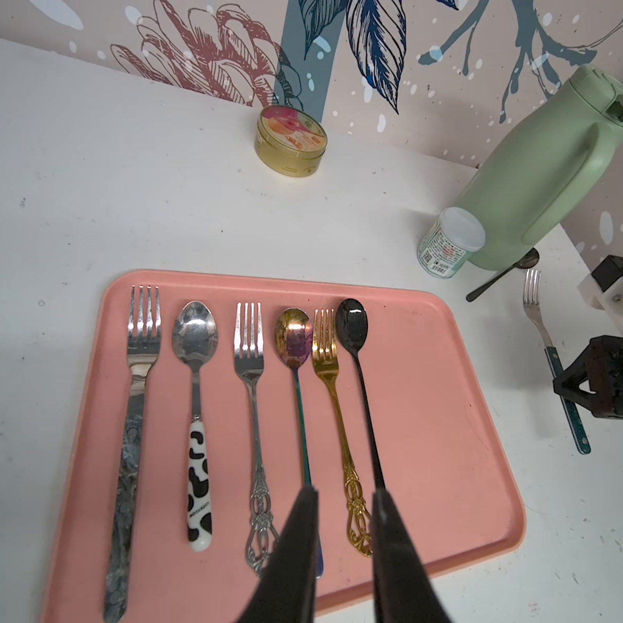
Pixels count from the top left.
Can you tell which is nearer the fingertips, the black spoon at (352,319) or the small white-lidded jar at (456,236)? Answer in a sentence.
Go with the black spoon.

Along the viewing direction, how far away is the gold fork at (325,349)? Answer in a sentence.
It's about 0.364 m away.

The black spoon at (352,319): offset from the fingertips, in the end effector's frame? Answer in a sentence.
In the gripper frame, the offset from the fingertips to the black spoon at (352,319) is 0.005 m right, 0.094 m down and 0.265 m forward.

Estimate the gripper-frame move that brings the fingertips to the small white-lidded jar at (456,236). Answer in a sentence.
It's 0.140 m right, 0.044 m down and 0.378 m forward.

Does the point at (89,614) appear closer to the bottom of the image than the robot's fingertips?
Yes.

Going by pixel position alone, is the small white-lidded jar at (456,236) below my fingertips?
No.

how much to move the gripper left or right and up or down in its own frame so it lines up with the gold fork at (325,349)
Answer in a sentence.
To line the gripper up with the gold fork at (325,349) in its own frame, it should move 0.024 m left and 0.115 m down.

